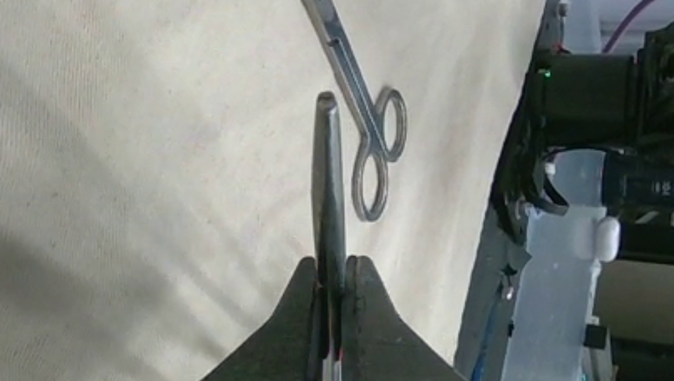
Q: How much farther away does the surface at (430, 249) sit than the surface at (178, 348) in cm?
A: 16 cm
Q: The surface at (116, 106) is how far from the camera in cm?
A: 14 cm
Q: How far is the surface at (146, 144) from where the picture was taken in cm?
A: 15 cm
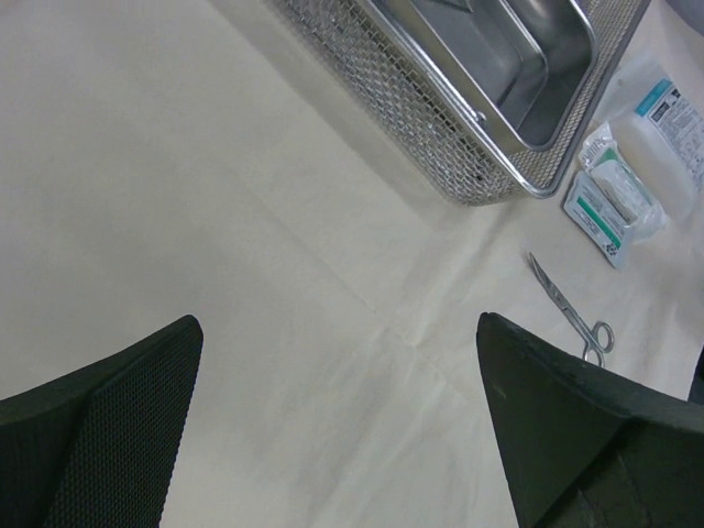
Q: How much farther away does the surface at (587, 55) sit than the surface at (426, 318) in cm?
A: 6 cm
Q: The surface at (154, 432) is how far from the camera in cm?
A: 11 cm
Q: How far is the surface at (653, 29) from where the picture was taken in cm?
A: 55 cm
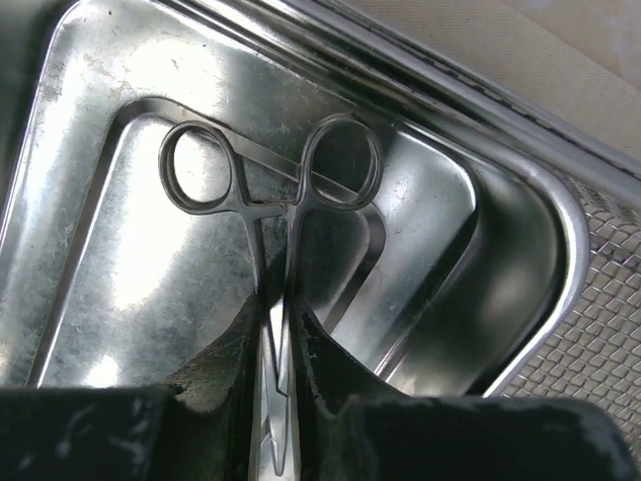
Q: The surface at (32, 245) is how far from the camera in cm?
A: 16 cm
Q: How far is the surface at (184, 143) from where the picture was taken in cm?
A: 14 cm
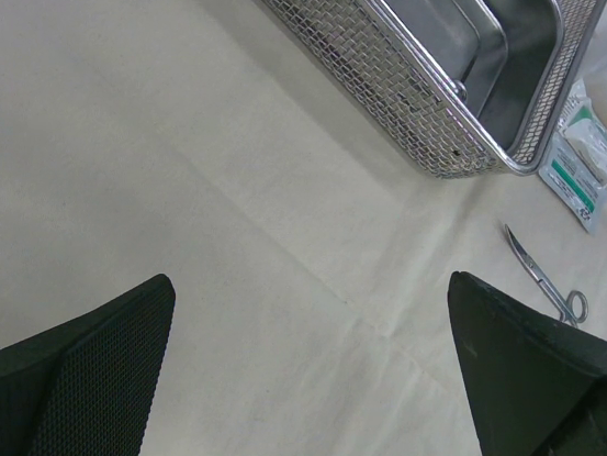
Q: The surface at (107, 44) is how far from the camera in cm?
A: 23 cm
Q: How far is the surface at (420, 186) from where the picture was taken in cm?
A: 33 cm
